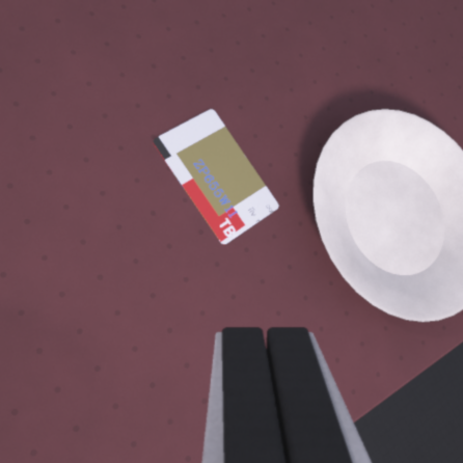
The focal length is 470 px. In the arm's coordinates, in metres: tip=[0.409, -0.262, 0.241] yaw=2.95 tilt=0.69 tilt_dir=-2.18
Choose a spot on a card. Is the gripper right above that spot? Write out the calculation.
Card: at (216, 175)
Spot straight below the gripper: (127, 367)
Offset right in the picture ≈ 0.055 m
Offset up in the picture ≈ 0.129 m
Picture right, in the arm's axes = (cos(yaw), sin(yaw)) = (cos(2.95), sin(2.95)) = (-0.982, 0.190)
Picture up, in the arm's axes = (-sin(yaw), cos(yaw)) = (-0.190, -0.982)
Move = offset right · picture right + offset up · picture up = 0.055 · (-0.982, 0.190) + 0.129 · (-0.190, -0.982) = (-0.079, -0.116) m
New position = tip + move = (0.409, -0.262) + (-0.079, -0.116) = (0.330, -0.378) m
Distance to move = √((-0.079)² + (-0.116)²) = 0.140 m
Lined up (within 0.02 m)? 0.140 ≥ 0.02, so no
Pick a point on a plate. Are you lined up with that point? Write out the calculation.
Plate: at (404, 215)
Spot straight below the gripper: (127, 367)
Offset right in the picture ≈ 0.210 m
Offset up in the picture ≈ 0.115 m
Picture right, in the arm's axes = (cos(yaw), sin(yaw)) = (cos(2.95), sin(2.95)) = (-0.982, 0.190)
Picture up, in the arm's axes = (-sin(yaw), cos(yaw)) = (-0.190, -0.982)
Move = offset right · picture right + offset up · picture up = 0.210 · (-0.982, 0.190) + 0.115 · (-0.190, -0.982) = (-0.228, -0.073) m
New position = tip + move = (0.409, -0.262) + (-0.228, -0.073) = (0.181, -0.335) m
Distance to move = √((-0.228)² + (-0.073)²) = 0.239 m
Lined up (within 0.02 m)? 0.239 ≥ 0.02, so no
